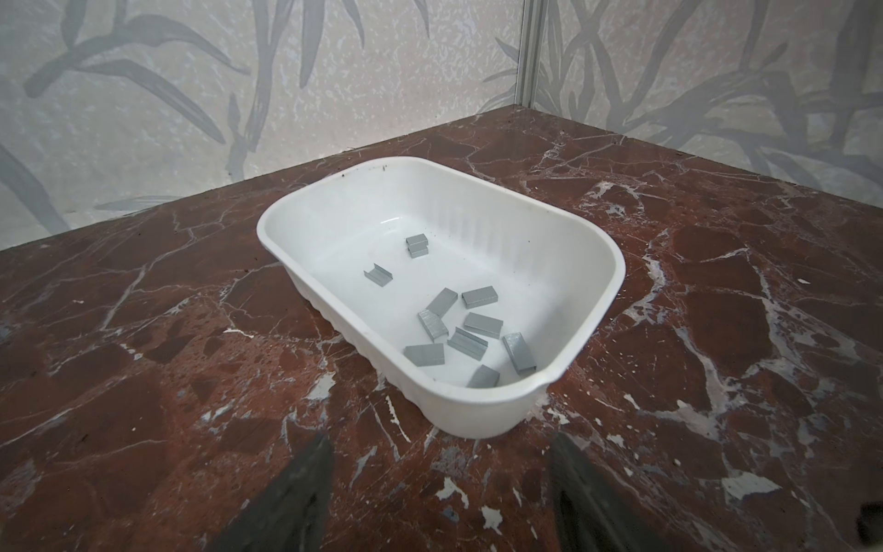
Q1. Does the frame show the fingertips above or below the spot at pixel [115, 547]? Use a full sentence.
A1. In the frame, the fingertips are above the spot at pixel [115, 547].

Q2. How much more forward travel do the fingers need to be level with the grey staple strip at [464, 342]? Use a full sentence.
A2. The gripper's remaining advance to be level with the grey staple strip at [464, 342] is 4.6 in.

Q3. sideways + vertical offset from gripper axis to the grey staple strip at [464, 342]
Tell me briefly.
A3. Move 0.8 in right and 2.0 in down.

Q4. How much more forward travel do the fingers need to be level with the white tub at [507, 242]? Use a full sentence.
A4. The gripper's remaining advance to be level with the white tub at [507, 242] is 7.5 in.

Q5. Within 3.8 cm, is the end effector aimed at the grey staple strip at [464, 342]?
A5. nope

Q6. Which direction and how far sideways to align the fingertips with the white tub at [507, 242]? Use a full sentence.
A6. The lateral offset of the white tub at [507, 242] from the gripper fingertips is 2.4 in right.

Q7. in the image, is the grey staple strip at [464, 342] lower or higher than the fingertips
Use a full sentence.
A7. The grey staple strip at [464, 342] is higher in the image.

